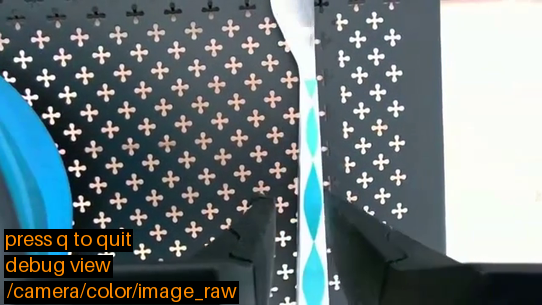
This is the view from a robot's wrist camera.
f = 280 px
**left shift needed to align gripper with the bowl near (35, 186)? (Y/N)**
Y

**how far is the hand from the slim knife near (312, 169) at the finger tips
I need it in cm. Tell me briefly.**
It measures 1.7 cm.

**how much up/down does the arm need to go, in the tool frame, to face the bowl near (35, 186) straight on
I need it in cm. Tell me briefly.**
About 1.6 cm up.

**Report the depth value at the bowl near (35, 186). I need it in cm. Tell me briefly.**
Roughly 8.6 cm from the viewpoint.

